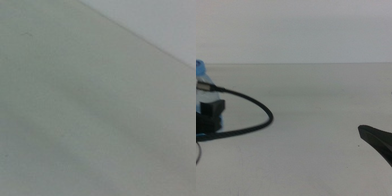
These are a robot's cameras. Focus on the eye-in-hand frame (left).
Is it point (x=61, y=79) or point (x=139, y=39) that's closer to the camera?
Answer: point (x=61, y=79)
Where along the depth axis is point (x=156, y=193), counting from the camera, in millimeters? Just the number.
Answer: 488
What depth would a depth sensor at the camera report for point (x=26, y=111), in millimeters? Just the number.
Answer: 532
Report the depth value at point (x=187, y=27). In millimeters, please. Just the number.
Answer: 643
Has point (x=107, y=57) got more than 400 mm of space between it and the camera?
Answer: Yes.
Is point (x=164, y=133) nearer than 300 mm to the camera or not?
Answer: No.
